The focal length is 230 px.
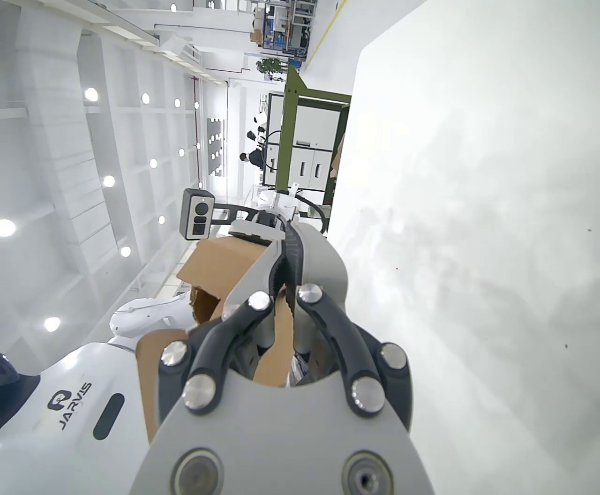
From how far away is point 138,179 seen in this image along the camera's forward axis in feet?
16.16

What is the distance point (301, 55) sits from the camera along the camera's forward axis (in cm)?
426.0

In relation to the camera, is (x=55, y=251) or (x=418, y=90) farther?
(x=55, y=251)

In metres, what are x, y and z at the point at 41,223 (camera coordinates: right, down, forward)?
(-3.921, -0.258, 3.301)

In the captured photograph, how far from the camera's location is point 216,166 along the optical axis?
7.06m

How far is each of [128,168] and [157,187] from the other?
3.260 ft

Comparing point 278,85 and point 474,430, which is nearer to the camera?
point 474,430

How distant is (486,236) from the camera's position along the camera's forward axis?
19.4 cm

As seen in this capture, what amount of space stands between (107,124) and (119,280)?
3126mm

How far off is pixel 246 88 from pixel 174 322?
7.20m

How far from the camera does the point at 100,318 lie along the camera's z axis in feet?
13.52

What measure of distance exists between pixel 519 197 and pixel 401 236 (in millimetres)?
172

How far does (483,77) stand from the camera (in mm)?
194

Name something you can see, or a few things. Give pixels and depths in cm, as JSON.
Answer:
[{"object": "cardboard", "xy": [211, 267], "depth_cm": 18.3}]

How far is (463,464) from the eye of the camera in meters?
0.19

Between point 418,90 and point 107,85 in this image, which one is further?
point 107,85

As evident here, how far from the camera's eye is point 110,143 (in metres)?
4.17

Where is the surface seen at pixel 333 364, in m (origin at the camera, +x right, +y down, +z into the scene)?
(0.014, 0.041, 0.071)
